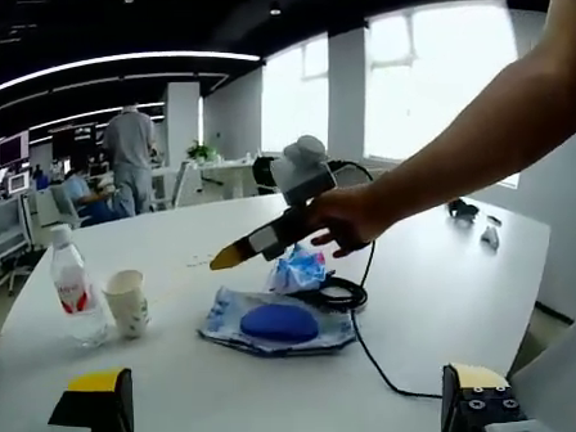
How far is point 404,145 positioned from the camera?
103.53 inches

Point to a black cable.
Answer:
(372,356)

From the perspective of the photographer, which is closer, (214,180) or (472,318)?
(472,318)

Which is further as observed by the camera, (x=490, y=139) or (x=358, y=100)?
(x=358, y=100)

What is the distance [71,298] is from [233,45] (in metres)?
4.876

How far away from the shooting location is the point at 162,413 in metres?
0.204

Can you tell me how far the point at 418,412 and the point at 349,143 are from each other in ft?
10.786

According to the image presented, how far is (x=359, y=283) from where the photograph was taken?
1.608 feet

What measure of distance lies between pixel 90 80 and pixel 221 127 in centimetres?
326.3

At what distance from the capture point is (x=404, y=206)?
274 mm

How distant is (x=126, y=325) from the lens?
30.5 centimetres

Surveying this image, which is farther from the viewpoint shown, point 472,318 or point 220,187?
point 220,187

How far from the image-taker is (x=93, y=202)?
1918mm

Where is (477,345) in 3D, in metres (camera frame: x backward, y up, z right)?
(-0.296, -0.177, 0.285)

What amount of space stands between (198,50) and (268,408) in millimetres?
4689

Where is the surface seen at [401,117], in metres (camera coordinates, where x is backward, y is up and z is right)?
(-2.587, 1.075, 1.194)

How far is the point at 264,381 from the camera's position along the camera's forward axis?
0.868ft

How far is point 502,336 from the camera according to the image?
30.4cm
